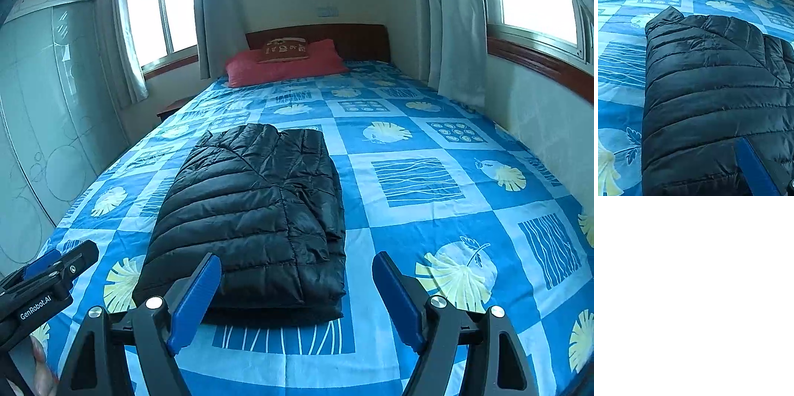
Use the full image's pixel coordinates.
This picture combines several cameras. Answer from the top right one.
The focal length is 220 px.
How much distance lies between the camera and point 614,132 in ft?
0.94

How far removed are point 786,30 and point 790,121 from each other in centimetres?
59.2

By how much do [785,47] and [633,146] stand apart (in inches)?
12.83

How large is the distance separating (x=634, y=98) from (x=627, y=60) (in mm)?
111

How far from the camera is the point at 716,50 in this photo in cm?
31.5

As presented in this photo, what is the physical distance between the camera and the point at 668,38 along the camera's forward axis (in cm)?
35.8

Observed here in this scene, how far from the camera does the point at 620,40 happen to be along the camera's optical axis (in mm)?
460

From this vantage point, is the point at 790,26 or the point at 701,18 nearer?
the point at 701,18

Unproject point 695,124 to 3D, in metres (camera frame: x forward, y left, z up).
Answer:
(0.223, 0.000, -0.028)

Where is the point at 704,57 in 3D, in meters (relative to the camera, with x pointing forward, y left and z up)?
(0.299, -0.013, 0.057)

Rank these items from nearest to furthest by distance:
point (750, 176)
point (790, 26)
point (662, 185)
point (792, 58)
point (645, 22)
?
point (750, 176) → point (662, 185) → point (792, 58) → point (645, 22) → point (790, 26)

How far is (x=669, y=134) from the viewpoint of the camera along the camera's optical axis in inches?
8.78

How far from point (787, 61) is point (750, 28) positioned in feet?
0.31

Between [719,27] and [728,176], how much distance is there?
27.0cm

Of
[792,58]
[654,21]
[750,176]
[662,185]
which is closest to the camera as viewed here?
[750,176]

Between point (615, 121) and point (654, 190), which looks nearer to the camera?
point (654, 190)

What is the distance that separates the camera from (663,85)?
0.27 metres

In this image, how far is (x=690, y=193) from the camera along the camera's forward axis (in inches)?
7.44

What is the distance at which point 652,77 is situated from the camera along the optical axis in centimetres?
29.5

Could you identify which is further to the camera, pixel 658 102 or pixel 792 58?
pixel 792 58

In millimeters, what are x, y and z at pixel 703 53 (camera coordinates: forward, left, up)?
(307, -11, 65)

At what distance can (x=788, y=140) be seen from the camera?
0.21 metres

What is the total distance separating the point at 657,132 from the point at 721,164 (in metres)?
0.08
